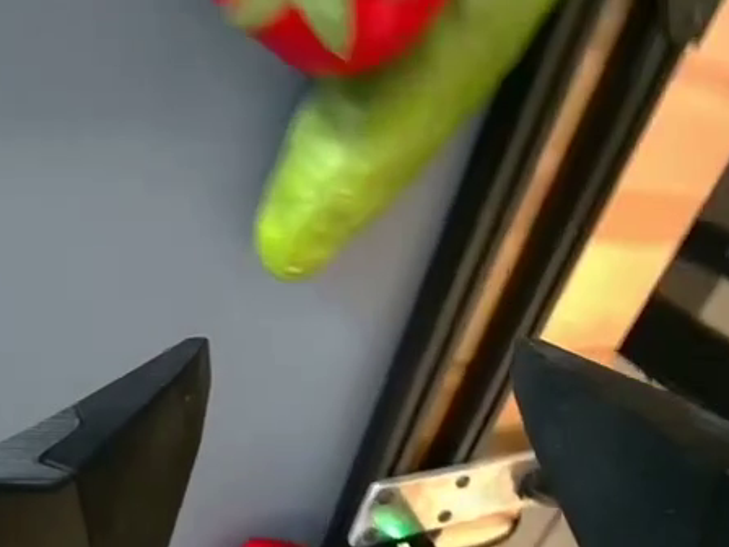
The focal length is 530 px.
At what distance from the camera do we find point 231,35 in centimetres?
17.9

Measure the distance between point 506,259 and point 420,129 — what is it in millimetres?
114

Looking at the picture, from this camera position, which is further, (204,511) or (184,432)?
(204,511)

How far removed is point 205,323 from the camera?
0.231m

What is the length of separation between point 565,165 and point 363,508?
221 mm

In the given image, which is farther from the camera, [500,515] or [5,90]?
[500,515]

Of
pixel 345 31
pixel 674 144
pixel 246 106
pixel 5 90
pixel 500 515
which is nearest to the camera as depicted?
pixel 345 31

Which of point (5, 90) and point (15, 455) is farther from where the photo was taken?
point (5, 90)

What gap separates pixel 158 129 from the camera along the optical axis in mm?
182

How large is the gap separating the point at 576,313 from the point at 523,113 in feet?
0.521

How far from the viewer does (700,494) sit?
63 millimetres

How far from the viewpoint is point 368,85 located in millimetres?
179

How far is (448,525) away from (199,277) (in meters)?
0.241

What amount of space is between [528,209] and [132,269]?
0.188 meters

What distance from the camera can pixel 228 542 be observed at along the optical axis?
315mm

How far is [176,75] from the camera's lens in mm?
177

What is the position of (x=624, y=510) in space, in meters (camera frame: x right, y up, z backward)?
(0.037, -0.034, -0.076)

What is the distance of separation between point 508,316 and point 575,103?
0.118 m

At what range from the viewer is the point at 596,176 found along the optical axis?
0.909 ft

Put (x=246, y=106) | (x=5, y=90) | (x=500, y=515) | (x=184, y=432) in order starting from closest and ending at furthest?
1. (x=184, y=432)
2. (x=5, y=90)
3. (x=246, y=106)
4. (x=500, y=515)

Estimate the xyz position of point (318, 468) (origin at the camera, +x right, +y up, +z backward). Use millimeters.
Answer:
(-29, -119, -318)

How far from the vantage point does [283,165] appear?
195 millimetres

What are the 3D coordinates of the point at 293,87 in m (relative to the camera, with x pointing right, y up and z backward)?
(-0.027, 0.070, -0.198)
